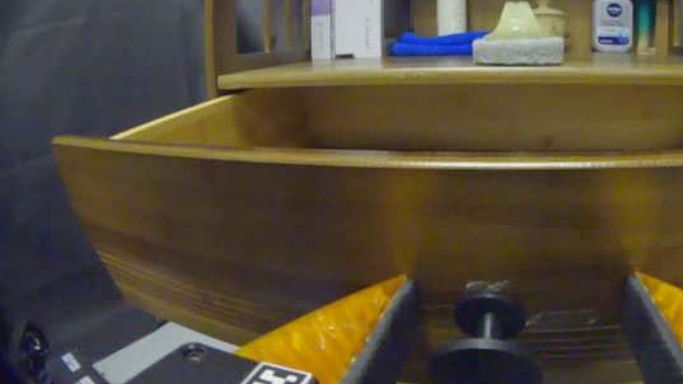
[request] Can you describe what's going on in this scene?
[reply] A gripper is in front of a wooden cabinet, with its fingers on either side of a drawer's round knob. The drawer sticks out from the cabinet, and a shelf above it holds bottles, boxes and a folded cloth. A dark, wrinkled backdrop hangs to the left.
[request] Pixel (419, 65) and pixel (459, 186): which is further from the camera?
[reply] pixel (419, 65)
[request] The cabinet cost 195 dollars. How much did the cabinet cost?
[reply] The cabinet cost 195 dollars.
[request] Is the gap between the camera and pixel (280, 101) smaller than 30 centimetres?
[reply] no
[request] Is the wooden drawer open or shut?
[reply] Pulled open
[request] Is it the point @ (417, 74) or pixel (252, 182) that's farther from the camera?
[reply] point @ (417, 74)
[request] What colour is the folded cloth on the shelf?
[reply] The folded cloth is bright blue.
